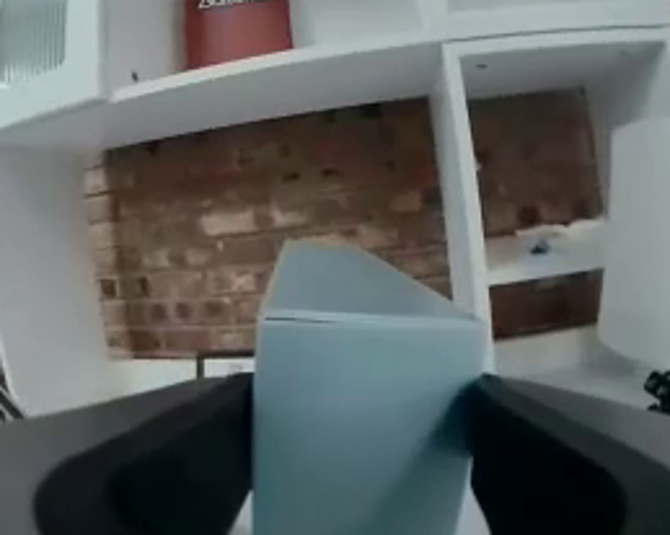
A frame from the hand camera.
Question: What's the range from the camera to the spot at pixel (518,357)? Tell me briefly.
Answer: 0.631 m or so.

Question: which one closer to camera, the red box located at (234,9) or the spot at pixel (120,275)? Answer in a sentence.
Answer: The nearer one is the red box located at (234,9).

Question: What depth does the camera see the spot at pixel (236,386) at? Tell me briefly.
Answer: 0.096 m, roughly.

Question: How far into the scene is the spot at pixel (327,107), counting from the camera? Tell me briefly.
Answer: Roughly 0.608 m from the viewpoint.

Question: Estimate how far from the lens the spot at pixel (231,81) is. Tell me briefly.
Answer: About 0.420 m.

